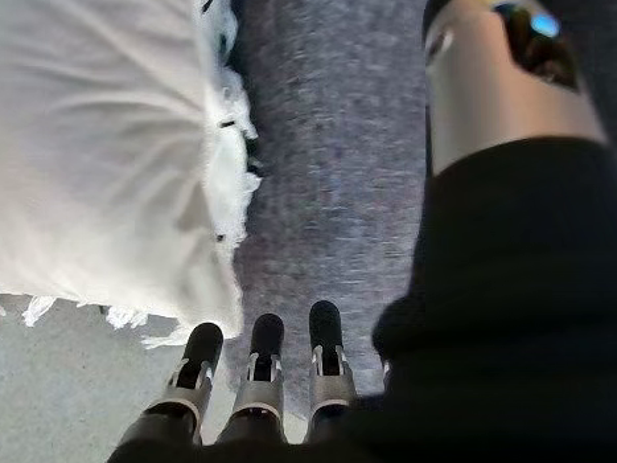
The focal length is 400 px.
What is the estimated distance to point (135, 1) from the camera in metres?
0.205

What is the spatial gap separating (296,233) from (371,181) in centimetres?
5.7

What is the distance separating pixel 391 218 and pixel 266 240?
84mm

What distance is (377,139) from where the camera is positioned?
256 mm

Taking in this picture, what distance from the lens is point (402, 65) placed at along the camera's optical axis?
0.277m

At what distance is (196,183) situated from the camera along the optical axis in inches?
8.37

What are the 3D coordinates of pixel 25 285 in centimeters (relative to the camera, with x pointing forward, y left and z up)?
(22.8, 16.5, -3.1)

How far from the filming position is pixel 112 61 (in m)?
0.198

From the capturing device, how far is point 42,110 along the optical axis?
188mm

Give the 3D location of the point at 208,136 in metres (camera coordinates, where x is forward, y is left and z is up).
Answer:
(0.222, 0.057, 0.053)

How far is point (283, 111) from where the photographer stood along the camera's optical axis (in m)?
0.258

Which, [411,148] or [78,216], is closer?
[78,216]

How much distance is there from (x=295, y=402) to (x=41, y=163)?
0.665ft

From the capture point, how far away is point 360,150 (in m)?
0.248

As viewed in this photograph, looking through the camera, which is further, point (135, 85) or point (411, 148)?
point (411, 148)

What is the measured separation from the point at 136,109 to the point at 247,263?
0.416 ft

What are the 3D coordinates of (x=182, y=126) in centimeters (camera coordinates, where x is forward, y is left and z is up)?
(21.2, 6.8, 5.7)

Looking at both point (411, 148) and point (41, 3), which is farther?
point (411, 148)

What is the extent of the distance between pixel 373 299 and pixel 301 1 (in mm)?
190

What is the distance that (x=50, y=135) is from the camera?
189 mm

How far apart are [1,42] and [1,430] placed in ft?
1.333
